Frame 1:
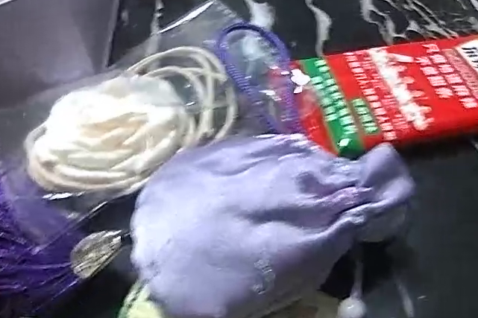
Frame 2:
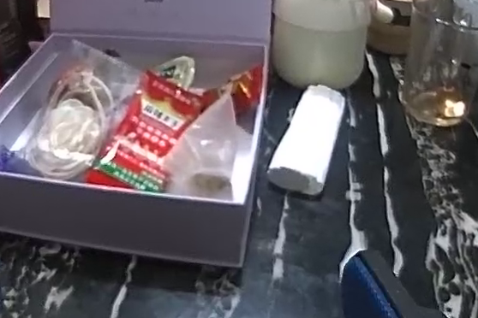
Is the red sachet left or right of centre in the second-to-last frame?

right

